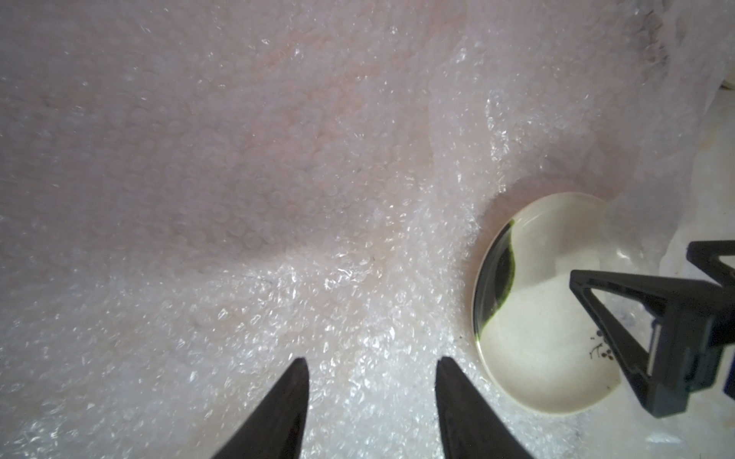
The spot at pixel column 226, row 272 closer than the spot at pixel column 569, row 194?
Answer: Yes.
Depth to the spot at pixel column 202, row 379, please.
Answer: 6.2 in.
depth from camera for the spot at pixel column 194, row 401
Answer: 6.1 in.
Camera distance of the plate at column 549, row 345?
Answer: 7.9 in.
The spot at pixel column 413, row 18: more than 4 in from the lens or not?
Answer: Yes.
